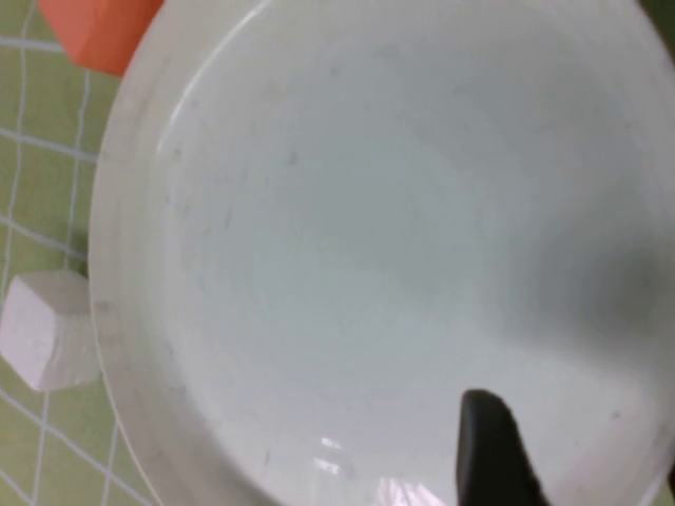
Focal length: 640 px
Depth to pixel x=92, y=479, please. Answer in a sentence.
Pixel x=92, y=479 has a depth from the camera of 260 mm.

Depth to pixel x=326, y=221, please. Answer in a sentence.
Pixel x=326, y=221 has a depth from the camera of 182 mm.

Depth to pixel x=136, y=278, please. Answer in a sentence.
Pixel x=136, y=278 has a depth from the camera of 222 mm.

Depth to pixel x=617, y=387, please. Answer in a sentence.
Pixel x=617, y=387 has a depth from the camera of 140 mm.

Depth to pixel x=445, y=221, please. Answer in a sentence.
Pixel x=445, y=221 has a depth from the camera of 161 mm.

Depth to pixel x=218, y=221, please. Answer in a sentence.
Pixel x=218, y=221 has a depth from the camera of 206 mm.

